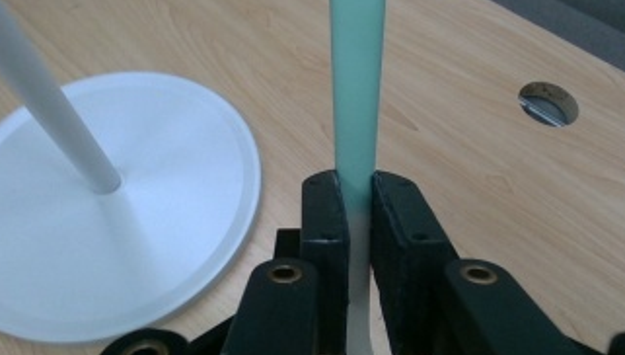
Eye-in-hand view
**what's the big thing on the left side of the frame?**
It's a white round disc, like a base, with a pale rod standing up from it.

**Could you estimate how far the surface at (421, 217) is from the camera? (in cm) A rough figure will do. Tell me briefly.**
I'd estimate 8 cm.

**Compared with the spot seen at (357, 63), is the surface at (209, 303) closer to the camera? True or false?**
False

**So how far away from us is the surface at (69, 12) in this picture? (in cm) A rough figure will do. Tell me briefly.**
Roughly 40 cm.

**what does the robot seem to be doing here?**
It looks to be gripping or holding an upright rod between its jaws.

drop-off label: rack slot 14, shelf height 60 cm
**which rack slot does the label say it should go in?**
The label says rack slot 14.

**How far into the scene is the surface at (384, 203), counting from the camera? (in cm) A rough figure will do. Tell me briefly.**
Depth: 9 cm.

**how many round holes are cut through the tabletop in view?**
Just one

